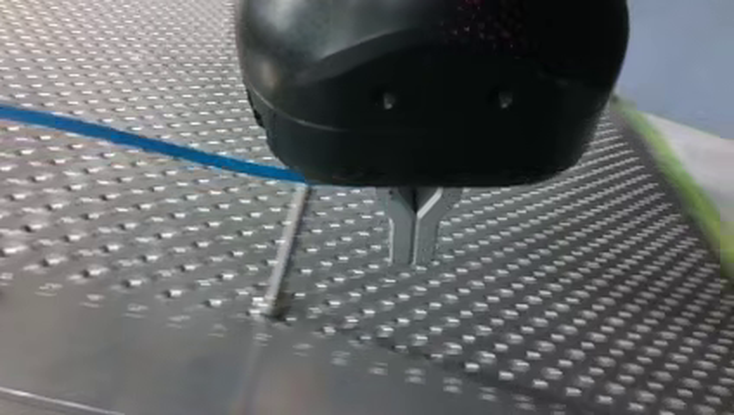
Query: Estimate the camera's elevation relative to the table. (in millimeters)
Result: 206
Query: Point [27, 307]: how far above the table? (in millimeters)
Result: 0
